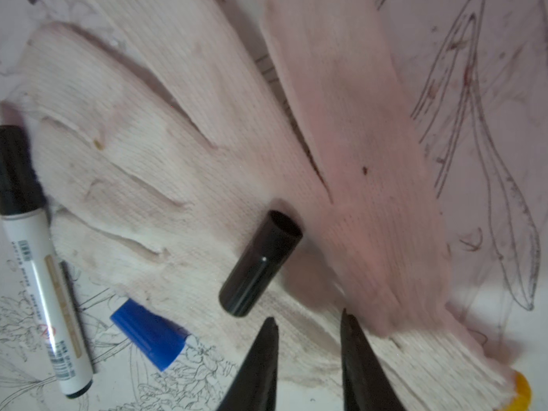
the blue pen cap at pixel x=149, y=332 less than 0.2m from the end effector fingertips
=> Yes.
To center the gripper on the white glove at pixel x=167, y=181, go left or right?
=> Left.
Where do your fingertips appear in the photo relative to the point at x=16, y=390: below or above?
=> Above.
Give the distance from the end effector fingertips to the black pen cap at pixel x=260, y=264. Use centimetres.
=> 3.2cm.
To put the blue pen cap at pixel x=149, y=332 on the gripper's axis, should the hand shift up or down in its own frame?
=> Down.
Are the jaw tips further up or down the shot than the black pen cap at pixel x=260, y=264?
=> Down.
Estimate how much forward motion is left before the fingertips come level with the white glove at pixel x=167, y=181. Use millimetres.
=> 26mm.
